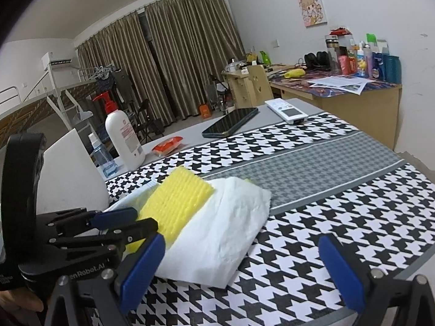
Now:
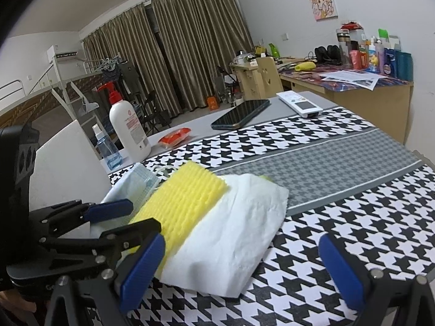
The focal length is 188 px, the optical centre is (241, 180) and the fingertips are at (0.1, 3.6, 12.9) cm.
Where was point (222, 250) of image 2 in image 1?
[209, 245]
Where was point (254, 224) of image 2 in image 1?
[238, 221]
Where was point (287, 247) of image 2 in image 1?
[270, 243]
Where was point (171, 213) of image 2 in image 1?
[165, 215]
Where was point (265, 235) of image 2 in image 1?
[249, 232]
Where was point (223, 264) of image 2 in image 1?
[210, 257]
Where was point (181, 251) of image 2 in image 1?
[173, 247]
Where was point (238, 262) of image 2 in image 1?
[223, 255]
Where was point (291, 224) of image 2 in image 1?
[274, 223]
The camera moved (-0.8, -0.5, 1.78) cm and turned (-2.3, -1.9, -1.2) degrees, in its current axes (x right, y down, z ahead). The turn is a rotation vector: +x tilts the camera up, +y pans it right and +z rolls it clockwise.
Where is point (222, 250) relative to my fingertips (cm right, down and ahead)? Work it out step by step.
Match in image 1: (209, 245)
Lens distortion: small
Without the rotation = (209, 245) rotated by (2.3, 1.9, 1.2) degrees = (214, 236)
Shift in y = 236 − 250 = -14 px
Pixels from centre = 236 − 180 = 56 px
Depth = (focal length × move down − pixels from centre × move ahead) ÷ shift = (188 × (-0.5) − 56 × 1.78) ÷ (-14) = (-94 − 99.68) ÷ (-14) = -193.68 ÷ (-14) = 13.8 cm
Right of the camera ≈ -1.5 cm
Down from the camera ≈ 5.5 cm
Offset = (right, down, depth) − fingertips = (-1.5, 5.5, 13.8) − (0.1, 3.6, 12.9) = (-1.6, 1.9, 0.9) cm
Is that point where the fingertips would close? no
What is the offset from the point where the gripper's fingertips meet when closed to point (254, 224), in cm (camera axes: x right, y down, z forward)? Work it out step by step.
Match in image 1: (238, 221)
Lens distortion: too large to triangulate
Depth by eye ≈ 15.3 cm
Right of the camera = (x − centre x) × depth ÷ focal length = (254 − 241) × 15.3 ÷ 188 = 1.1 cm
Down from the camera = (y − centre y) × depth ÷ focal length = (224 − 180) × 15.3 ÷ 188 = 3.6 cm
Offset = (right, down, depth) − fingertips = (1.1, 3.6, 15.3) − (0.1, 3.6, 12.9) = (1.0, 0.0, 2.4) cm
Is that point where the fingertips would close? no
